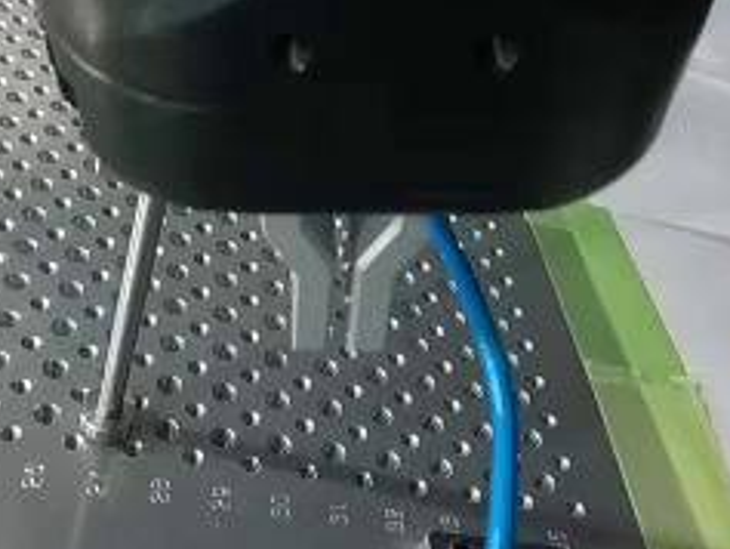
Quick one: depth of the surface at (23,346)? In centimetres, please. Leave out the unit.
31.9

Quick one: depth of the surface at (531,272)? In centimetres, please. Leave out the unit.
44.7

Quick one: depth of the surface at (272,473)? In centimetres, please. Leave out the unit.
31.4

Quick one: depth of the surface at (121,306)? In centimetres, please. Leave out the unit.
27.1

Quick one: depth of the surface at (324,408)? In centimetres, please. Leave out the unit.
34.8

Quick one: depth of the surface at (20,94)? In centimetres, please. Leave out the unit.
42.6

